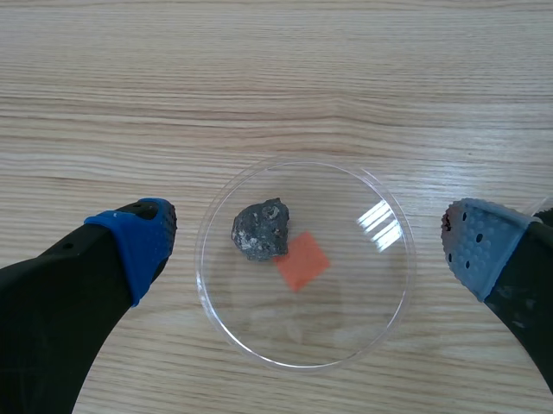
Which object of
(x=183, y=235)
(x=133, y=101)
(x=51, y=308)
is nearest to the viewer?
(x=51, y=308)

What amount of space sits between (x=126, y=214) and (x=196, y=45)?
13.8cm

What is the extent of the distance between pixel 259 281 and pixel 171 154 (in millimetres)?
79

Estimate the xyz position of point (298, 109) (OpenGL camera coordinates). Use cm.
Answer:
(1.0, 5.3, -17.3)

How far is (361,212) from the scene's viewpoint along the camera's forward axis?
156 mm

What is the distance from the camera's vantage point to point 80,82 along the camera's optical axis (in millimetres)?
191

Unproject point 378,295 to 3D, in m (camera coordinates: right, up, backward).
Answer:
(0.042, -0.035, -0.146)

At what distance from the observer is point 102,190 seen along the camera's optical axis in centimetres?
17.1

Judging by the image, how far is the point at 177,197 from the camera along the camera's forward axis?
166mm

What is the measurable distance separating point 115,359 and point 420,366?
0.426ft

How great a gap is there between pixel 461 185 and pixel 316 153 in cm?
6.8

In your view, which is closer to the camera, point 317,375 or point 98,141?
point 317,375

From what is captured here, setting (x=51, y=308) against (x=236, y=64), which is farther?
(x=236, y=64)

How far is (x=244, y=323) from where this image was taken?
147 mm

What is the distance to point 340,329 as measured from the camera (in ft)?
0.470

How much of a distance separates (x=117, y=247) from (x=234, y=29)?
0.154 m

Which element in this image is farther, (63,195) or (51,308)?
(63,195)

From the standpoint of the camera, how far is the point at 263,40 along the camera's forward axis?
0.613 feet

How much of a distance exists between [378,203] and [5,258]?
7.19 inches

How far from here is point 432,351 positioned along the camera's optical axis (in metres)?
0.138

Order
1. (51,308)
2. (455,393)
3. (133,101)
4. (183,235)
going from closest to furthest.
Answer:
(51,308) → (455,393) → (183,235) → (133,101)

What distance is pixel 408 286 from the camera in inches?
5.73

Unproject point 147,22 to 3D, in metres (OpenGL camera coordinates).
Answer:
(-0.078, 0.112, -0.198)
